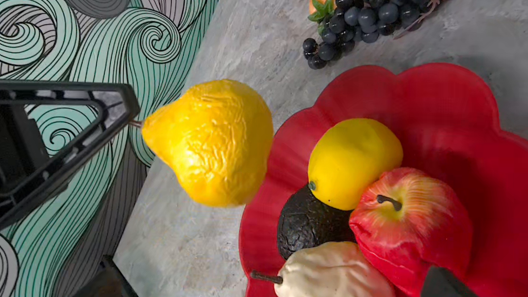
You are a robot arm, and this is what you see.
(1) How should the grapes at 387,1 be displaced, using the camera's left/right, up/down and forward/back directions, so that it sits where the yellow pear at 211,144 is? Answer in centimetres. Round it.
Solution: left by 14, down by 11 and back by 18
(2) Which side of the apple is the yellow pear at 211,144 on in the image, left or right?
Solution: left
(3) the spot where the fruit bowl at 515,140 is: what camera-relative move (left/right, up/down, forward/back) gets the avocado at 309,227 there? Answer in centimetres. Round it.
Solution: right by 10, up by 7 and back by 8
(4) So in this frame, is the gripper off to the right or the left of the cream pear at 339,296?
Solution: left
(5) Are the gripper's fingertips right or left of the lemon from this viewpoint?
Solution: left
